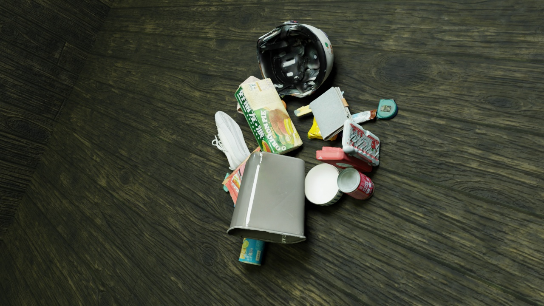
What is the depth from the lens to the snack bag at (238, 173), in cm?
125.8
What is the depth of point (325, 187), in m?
1.048
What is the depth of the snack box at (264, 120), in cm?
120.4
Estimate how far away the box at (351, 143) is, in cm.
99.2
